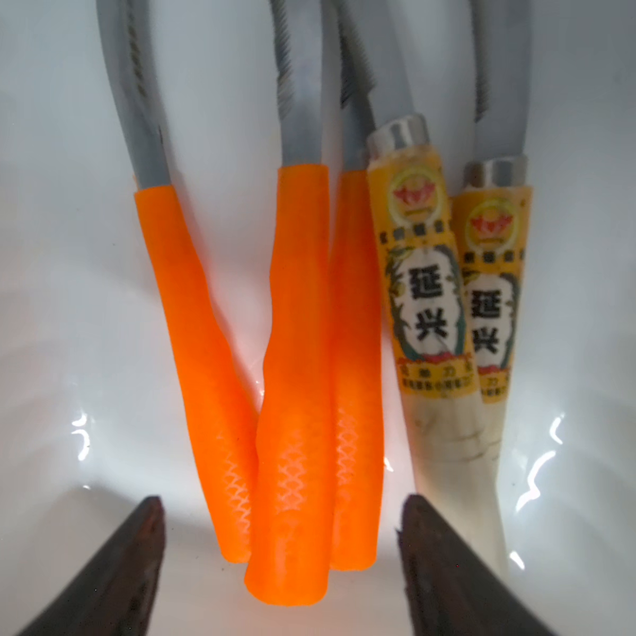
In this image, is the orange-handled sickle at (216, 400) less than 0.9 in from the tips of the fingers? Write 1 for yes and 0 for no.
0
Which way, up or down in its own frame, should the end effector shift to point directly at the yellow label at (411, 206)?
Move up.
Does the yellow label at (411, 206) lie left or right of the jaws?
Right, judging by the image.
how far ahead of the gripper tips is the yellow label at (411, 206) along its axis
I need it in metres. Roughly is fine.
Around 0.04 m to go.
